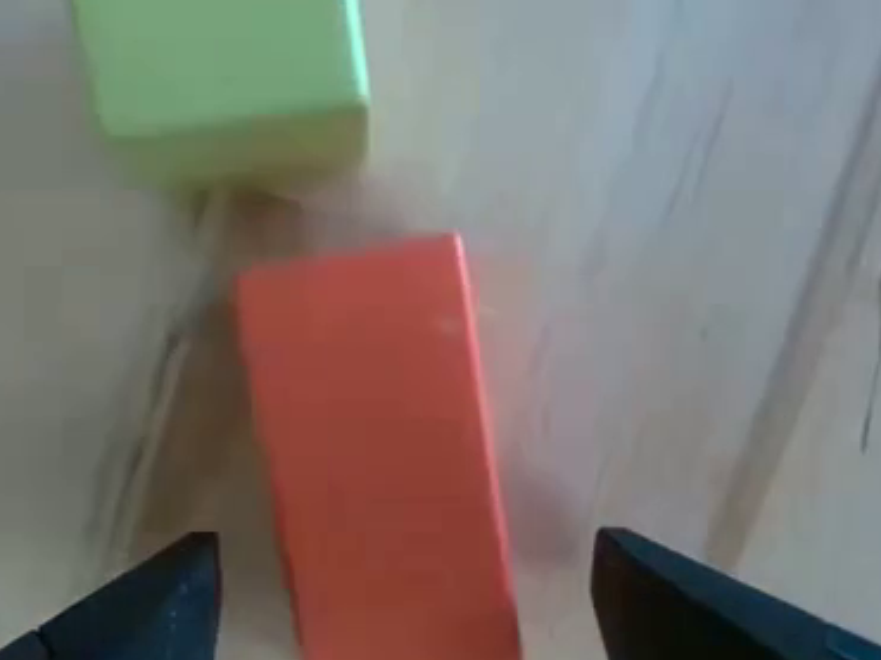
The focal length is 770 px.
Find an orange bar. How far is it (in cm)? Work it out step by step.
Position in the image: (376, 471)
Endpoints: (272, 498), (494, 458)
Size in pixels = √((494 − 272)² + (498 − 458)²) = 226 px
Actual size ≈ 2.8 cm
Depth = focal length × actual size ÷ size in pixels = 770 × 2.8 ÷ 226 = 9.5 cm
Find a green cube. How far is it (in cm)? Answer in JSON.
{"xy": [222, 86], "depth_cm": 8.0}
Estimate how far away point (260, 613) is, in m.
0.117
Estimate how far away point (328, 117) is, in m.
0.084
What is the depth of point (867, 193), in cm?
10.9
